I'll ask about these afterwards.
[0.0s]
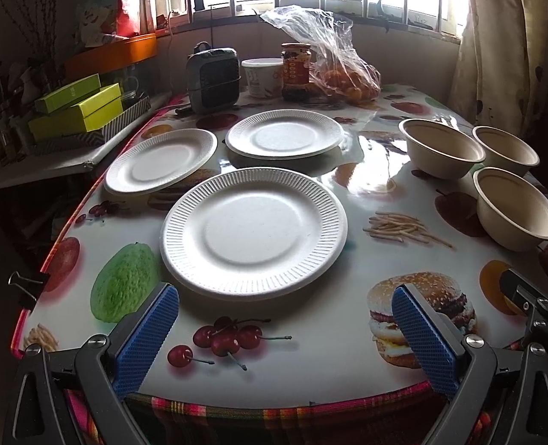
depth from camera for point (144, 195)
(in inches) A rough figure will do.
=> 12
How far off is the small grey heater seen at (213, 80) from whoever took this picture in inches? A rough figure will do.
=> 18
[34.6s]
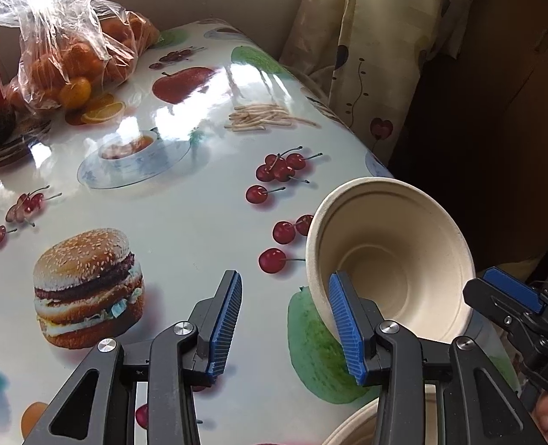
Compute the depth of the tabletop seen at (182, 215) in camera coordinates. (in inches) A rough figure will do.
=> 7
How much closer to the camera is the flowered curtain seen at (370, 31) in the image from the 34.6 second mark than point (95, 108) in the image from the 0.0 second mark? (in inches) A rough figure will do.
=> 6
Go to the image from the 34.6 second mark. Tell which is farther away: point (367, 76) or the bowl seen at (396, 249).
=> point (367, 76)
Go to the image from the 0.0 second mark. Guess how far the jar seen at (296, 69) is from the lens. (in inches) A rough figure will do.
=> 19
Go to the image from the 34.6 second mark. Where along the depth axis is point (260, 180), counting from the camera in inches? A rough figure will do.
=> 9
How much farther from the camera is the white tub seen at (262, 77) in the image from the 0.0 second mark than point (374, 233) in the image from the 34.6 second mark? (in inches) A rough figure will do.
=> 13
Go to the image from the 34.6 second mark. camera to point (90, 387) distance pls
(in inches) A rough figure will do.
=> 2
